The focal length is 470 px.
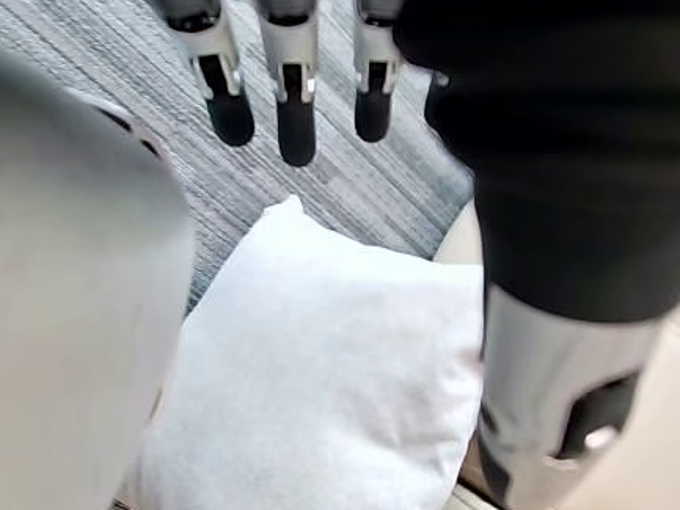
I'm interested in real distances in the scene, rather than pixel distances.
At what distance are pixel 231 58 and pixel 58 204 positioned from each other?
0.064m

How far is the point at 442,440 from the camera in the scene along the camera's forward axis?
1.110 ft

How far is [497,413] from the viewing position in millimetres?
92

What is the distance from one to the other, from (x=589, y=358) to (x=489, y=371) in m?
0.019

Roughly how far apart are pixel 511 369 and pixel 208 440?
0.361 m

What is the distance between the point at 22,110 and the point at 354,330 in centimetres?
29.9

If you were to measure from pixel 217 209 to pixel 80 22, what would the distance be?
0.794 feet

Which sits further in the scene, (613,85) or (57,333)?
(57,333)

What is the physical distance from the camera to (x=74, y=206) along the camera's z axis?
13.5cm

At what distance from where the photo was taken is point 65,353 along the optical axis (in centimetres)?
14.1

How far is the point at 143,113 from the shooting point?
0.535 meters

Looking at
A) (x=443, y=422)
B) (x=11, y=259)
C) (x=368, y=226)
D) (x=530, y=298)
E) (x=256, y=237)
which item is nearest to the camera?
(x=530, y=298)

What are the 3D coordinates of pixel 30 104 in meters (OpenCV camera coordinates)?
(-0.081, -0.039, 0.124)

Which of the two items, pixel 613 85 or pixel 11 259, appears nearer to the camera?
pixel 613 85

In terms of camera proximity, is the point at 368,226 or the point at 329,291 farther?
the point at 368,226

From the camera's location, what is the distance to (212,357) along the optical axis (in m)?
0.443

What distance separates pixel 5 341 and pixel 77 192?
44 mm

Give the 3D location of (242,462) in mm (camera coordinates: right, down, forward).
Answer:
(-74, 157, 368)

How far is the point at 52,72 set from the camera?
0.493 meters

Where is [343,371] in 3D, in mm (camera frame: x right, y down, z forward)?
(3, 90, 372)

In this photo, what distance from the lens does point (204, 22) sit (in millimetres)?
122

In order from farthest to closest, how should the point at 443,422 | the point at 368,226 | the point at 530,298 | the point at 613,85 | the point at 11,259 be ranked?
the point at 368,226 → the point at 443,422 → the point at 11,259 → the point at 530,298 → the point at 613,85

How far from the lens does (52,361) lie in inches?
5.43
